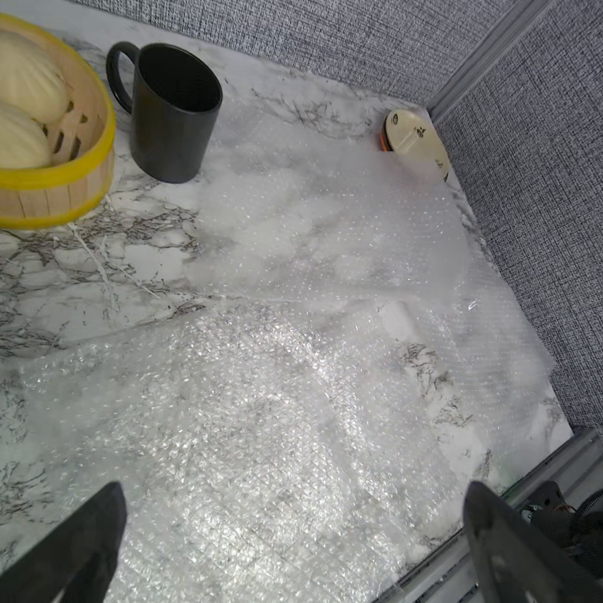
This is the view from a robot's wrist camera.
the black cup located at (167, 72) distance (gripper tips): 400 millimeters
